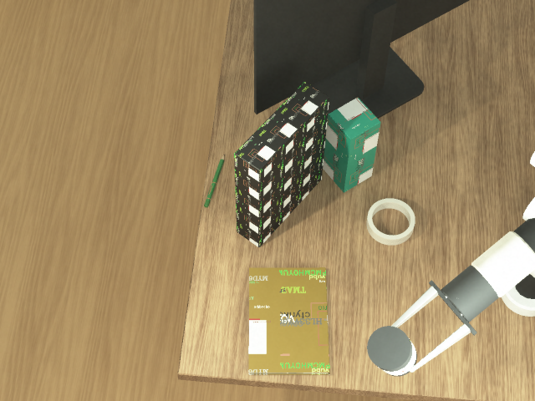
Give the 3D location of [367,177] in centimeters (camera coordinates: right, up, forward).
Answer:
(20.3, 4.7, 216.5)

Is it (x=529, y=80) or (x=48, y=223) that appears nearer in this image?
(x=529, y=80)

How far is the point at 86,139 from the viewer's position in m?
3.197

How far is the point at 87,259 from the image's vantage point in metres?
2.986

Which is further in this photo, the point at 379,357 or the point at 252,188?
the point at 252,188

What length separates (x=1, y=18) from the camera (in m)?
3.441

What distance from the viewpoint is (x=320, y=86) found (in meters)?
2.280

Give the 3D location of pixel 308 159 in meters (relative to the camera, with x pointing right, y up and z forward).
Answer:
(0.077, 0.079, 2.026)

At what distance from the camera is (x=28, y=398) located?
2771mm

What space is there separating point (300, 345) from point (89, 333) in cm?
105.5

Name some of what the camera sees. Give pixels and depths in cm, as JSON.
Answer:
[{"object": "box", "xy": [280, 164], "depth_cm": 191.5}, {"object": "bottle", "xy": [391, 351], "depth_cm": 146.3}]

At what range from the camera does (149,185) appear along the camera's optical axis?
3.116 meters

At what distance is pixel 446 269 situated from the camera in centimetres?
206.3

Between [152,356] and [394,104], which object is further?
[152,356]

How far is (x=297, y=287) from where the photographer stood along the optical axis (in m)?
2.029

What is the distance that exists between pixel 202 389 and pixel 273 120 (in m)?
1.109

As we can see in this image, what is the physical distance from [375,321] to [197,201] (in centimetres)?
117.8

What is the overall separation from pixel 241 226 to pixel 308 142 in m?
0.225
